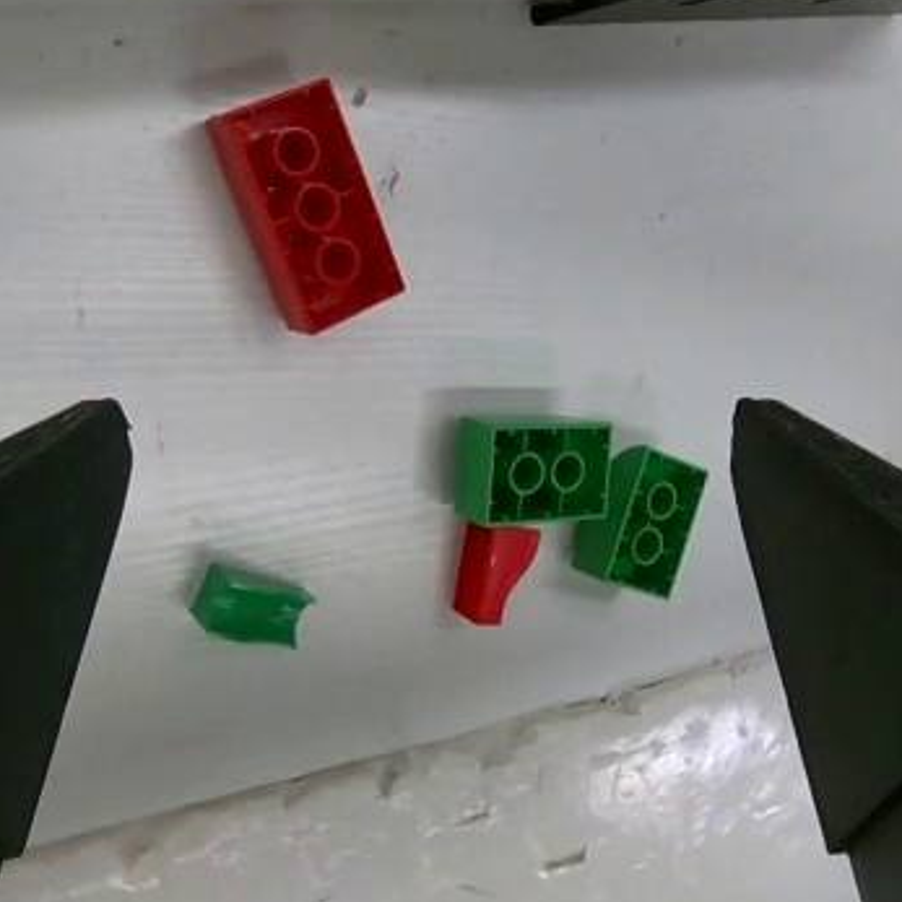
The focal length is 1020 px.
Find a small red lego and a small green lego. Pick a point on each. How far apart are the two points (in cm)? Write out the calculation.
Small red lego: pixel (289, 159), depth ≈ 27.8 cm
Small green lego: pixel (638, 544), depth ≈ 35.3 cm
Offset across the image ≈ 16.3 cm
Depth offset = 35.3 - 27.8 = 7.5 cm
Distance = sqrt(offset across the image^2 + depth offset^2) = sqrt(16.3^2 + 7.5^2) = 17.9 cm
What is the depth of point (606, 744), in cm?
36.6
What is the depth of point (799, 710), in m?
0.122
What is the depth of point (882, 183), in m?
0.428
